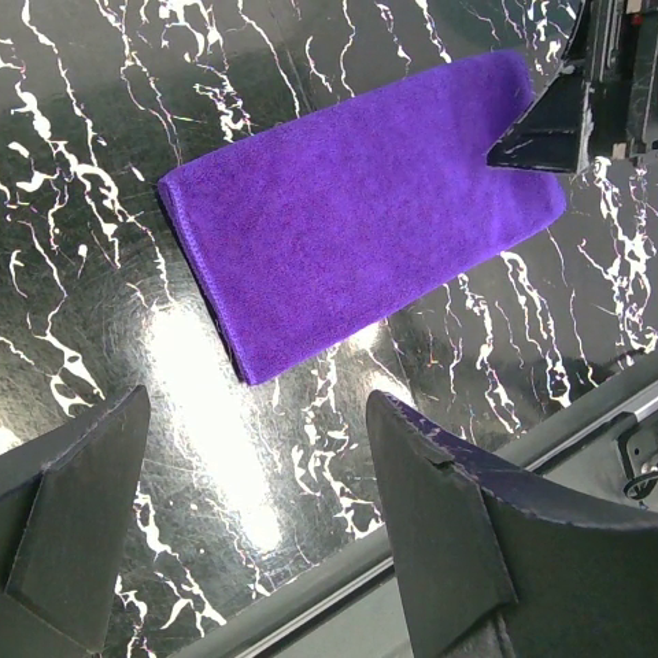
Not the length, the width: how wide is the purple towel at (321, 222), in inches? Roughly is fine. roughly 6 in
